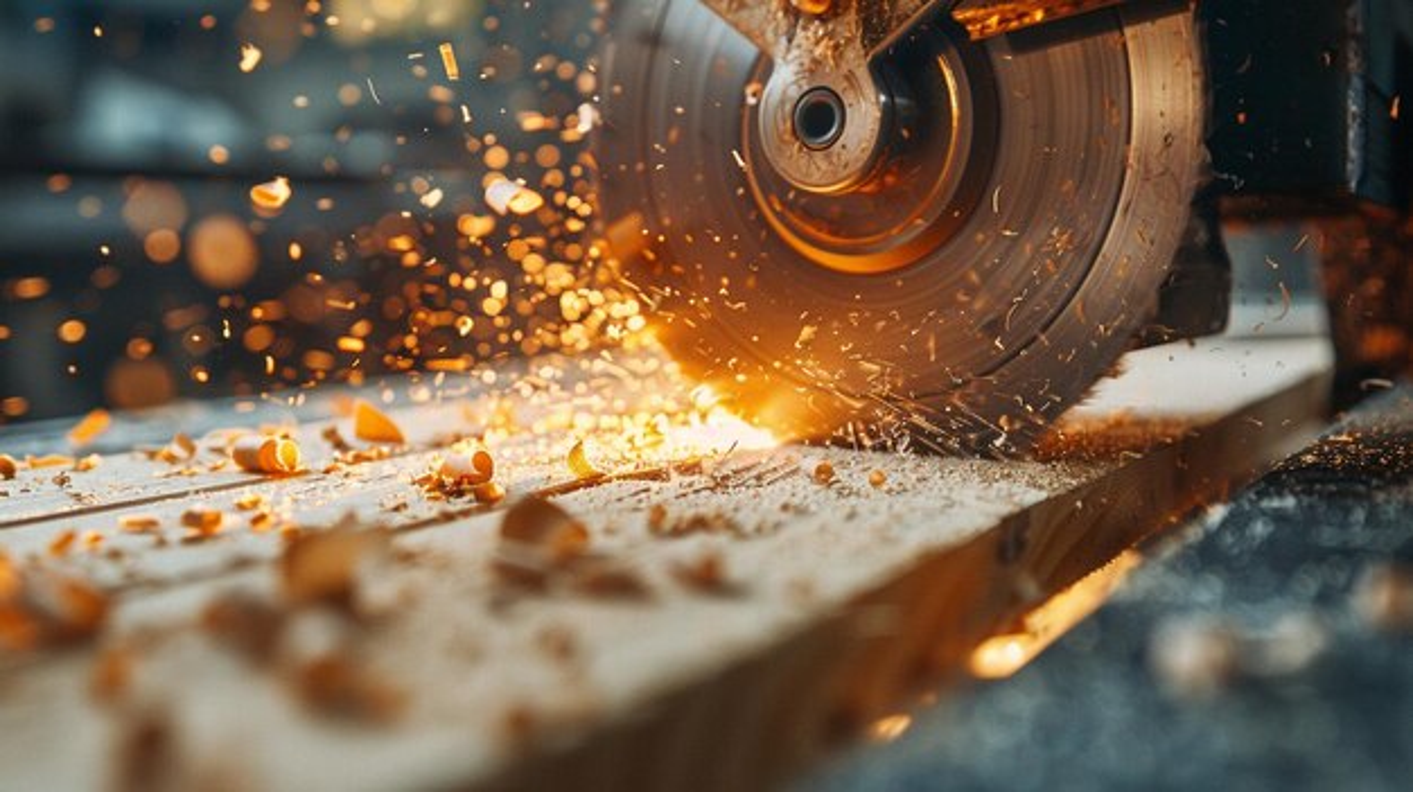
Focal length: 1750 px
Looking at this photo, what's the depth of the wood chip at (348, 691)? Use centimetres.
About 32.2 centimetres.

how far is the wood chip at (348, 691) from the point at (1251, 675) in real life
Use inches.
About 7.1 inches.

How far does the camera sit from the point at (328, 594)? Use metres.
About 0.373 metres.

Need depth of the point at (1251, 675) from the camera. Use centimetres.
About 35.7 centimetres.

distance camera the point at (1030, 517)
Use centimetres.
About 45.9 centimetres.

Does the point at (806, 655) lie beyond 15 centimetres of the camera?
Yes.

